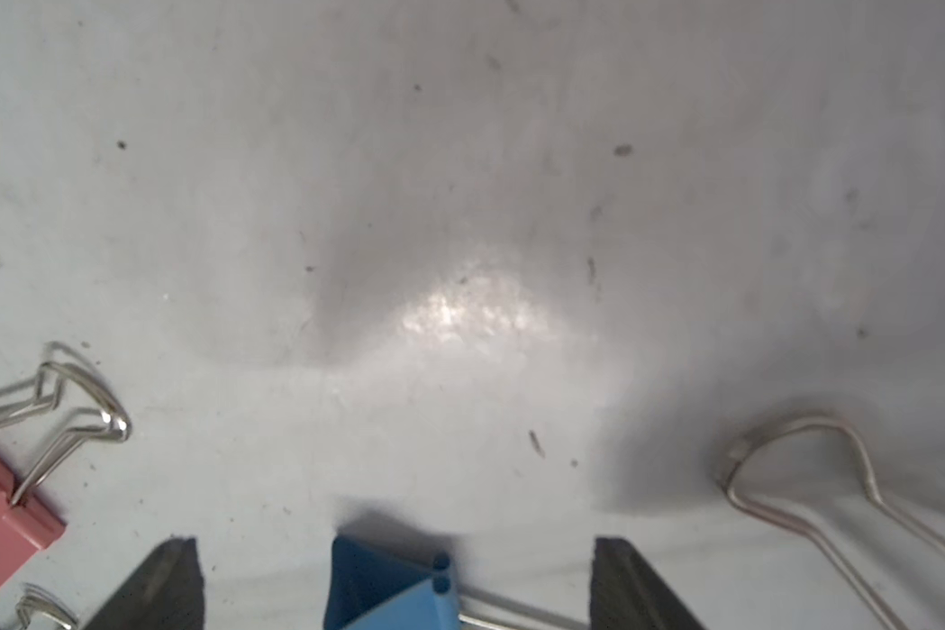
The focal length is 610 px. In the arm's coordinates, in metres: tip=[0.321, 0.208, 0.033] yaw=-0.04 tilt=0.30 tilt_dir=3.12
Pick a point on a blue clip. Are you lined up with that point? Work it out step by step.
Blue clip: at (390, 626)
Going straight down, the gripper lands at: (428, 484)
Gap right in the image ~ -0.004 m
Gap up in the image ~ -0.027 m
Image right, in the arm's axes = (cos(yaw), sin(yaw)) = (cos(-0.04), sin(-0.04)) = (0.999, -0.040)
Image up, in the arm's axes = (-sin(yaw), cos(yaw)) = (0.040, 0.999)
Move = gap right * image right + gap up * image up = -0.004 * (0.999, -0.040) + (-0.027) * (0.040, 0.999) = (-0.005, -0.027) m
Target = tip + move = (0.321, 0.208) + (-0.005, -0.027) = (0.316, 0.181) m
Length of the move = sqrt((-0.005)**2 + (-0.027)**2) = 0.027 m
Lined up (within 0.02 m)? 0.027 >= 0.02, so no
